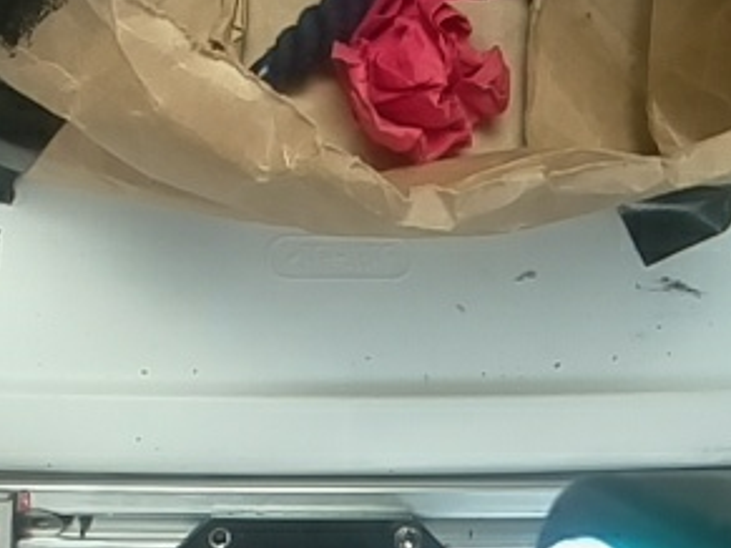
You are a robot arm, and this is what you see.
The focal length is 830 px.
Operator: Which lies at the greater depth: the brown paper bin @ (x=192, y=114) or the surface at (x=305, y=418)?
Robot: the surface at (x=305, y=418)
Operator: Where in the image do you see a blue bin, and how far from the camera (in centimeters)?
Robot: no blue bin in view
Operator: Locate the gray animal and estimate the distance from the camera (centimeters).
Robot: not in this picture
